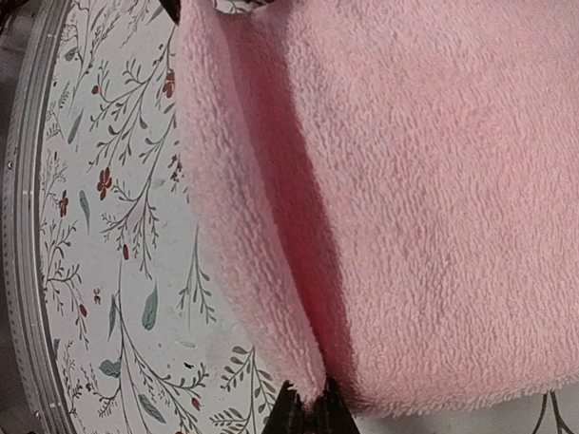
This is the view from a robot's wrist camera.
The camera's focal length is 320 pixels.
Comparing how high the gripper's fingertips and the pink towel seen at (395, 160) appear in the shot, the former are lower.
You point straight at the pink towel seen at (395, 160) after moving 2.5 cm to the right and 6.6 cm up.
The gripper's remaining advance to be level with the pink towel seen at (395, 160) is 2.8 cm.
